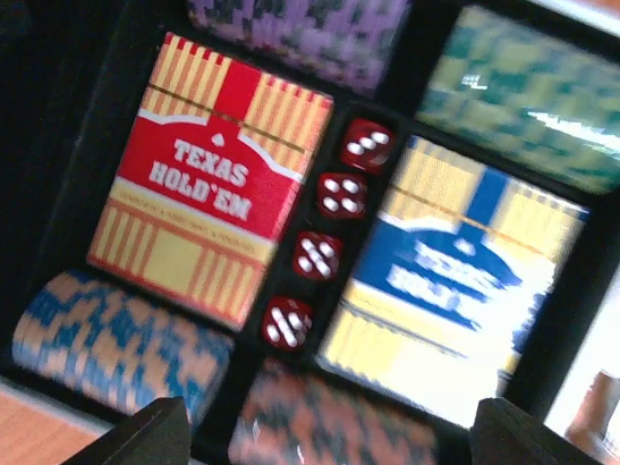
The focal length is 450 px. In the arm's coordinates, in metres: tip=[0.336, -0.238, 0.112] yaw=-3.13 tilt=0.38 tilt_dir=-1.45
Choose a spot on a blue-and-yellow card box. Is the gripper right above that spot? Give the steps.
Blue-and-yellow card box: pixel (463, 258)
Spot straight below the gripper: (340, 348)
Error right in the image ~ 0.044 m
Error up in the image ~ 0.032 m
Image right, in the arm's axes = (cos(yaw), sin(yaw)) = (cos(-3.13), sin(-3.13)) = (-1.000, -0.012)
Image up, in the arm's axes = (-sin(yaw), cos(yaw)) = (0.012, -1.000)
Move = error right * image right + error up * image up = 0.044 * (-1.000, -0.012) + 0.032 * (0.012, -1.000) = (-0.044, -0.033) m
Goal = tip + move = (0.336, -0.238) + (-0.044, -0.033) = (0.292, -0.271) m
Distance to move = sqrt((-0.044)**2 + (-0.033)**2) = 0.055 m
Lined up (within 0.02 m)? 0.055 >= 0.02, so no
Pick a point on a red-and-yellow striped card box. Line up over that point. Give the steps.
Red-and-yellow striped card box: pixel (226, 135)
Spot straight below the gripper: (340, 348)
Error right in the image ~ -0.041 m
Error up in the image ~ 0.077 m
Image right, in the arm's axes = (cos(yaw), sin(yaw)) = (cos(-3.13), sin(-3.13)) = (-1.000, -0.012)
Image up, in the arm's axes = (-sin(yaw), cos(yaw)) = (0.012, -1.000)
Move = error right * image right + error up * image up = -0.041 * (-1.000, -0.012) + 0.077 * (0.012, -1.000) = (0.042, -0.077) m
Goal = tip + move = (0.336, -0.238) + (0.042, -0.077) = (0.378, -0.315) m
Distance to move = sqrt(0.042**2 + (-0.077)**2) = 0.088 m
Lined up before the move (within 0.02 m)? 0.088 >= 0.02, so no
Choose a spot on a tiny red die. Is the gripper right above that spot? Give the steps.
Tiny red die: pixel (316, 256)
Spot straight below the gripper: (340, 348)
Error right in the image ~ -0.009 m
Error up in the image ~ 0.033 m
Image right, in the arm's axes = (cos(yaw), sin(yaw)) = (cos(-3.13), sin(-3.13)) = (-1.000, -0.012)
Image up, in the arm's axes = (-sin(yaw), cos(yaw)) = (0.012, -1.000)
Move = error right * image right + error up * image up = -0.009 * (-1.000, -0.012) + 0.033 * (0.012, -1.000) = (0.009, -0.033) m
Goal = tip + move = (0.336, -0.238) + (0.009, -0.033) = (0.345, -0.271) m
Distance to move = sqrt(0.009**2 + (-0.033)**2) = 0.034 m
Lined up (within 0.02 m)? 0.034 >= 0.02, so no
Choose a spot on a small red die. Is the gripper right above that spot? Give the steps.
Small red die: pixel (367, 141)
Spot straight below the gripper: (340, 348)
Error right in the image ~ 0.010 m
Error up in the image ~ 0.076 m
Image right, in the arm's axes = (cos(yaw), sin(yaw)) = (cos(-3.13), sin(-3.13)) = (-1.000, -0.012)
Image up, in the arm's axes = (-sin(yaw), cos(yaw)) = (0.012, -1.000)
Move = error right * image right + error up * image up = 0.010 * (-1.000, -0.012) + 0.076 * (0.012, -1.000) = (-0.009, -0.076) m
Goal = tip + move = (0.336, -0.238) + (-0.009, -0.076) = (0.327, -0.314) m
Distance to move = sqrt((-0.009)**2 + (-0.076)**2) = 0.077 m
Lined up (within 0.02 m)? 0.077 >= 0.02, so no
